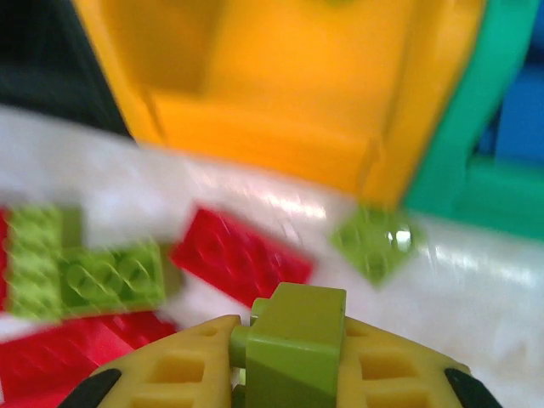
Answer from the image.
Q: If the left side of the image is trimmed away right up to the gripper, is the green brick located at 376,240 removed?
A: No.
Q: If I put my fingers on the right side of the red lego located at 225,251, from the camera's view, are they between the red lego located at 225,251 and the green brick located at 376,240?
A: Yes.
